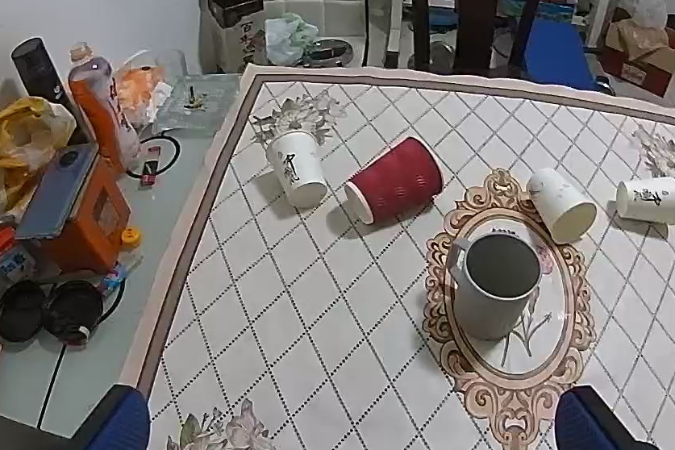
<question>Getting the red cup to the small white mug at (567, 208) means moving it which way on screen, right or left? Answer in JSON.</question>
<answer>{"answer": "right"}</answer>
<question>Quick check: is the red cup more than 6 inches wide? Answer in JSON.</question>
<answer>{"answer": false}</answer>
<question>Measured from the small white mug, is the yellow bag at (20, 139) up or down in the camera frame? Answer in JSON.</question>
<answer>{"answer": "up"}</answer>
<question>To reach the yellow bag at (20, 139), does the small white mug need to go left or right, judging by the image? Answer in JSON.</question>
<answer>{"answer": "left"}</answer>
